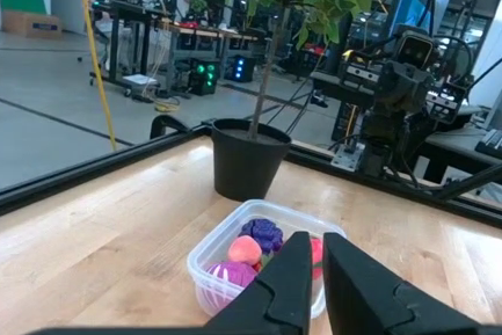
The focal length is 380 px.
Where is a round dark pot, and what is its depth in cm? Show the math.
Location: (247, 159)
Edge pixels: (213, 160), (281, 160)
Size in pixels = 281 - 213 = 68 px
Actual size ≈ 9.8 cm
Distance from the camera = focal length × actual size / size in pixels = 380 × 9.8 / 68 = 54.8 cm
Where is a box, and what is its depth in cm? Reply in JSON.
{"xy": [33, 26], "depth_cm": 522.6}
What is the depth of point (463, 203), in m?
0.791
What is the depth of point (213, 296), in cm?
31.0
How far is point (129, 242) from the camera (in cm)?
40.3
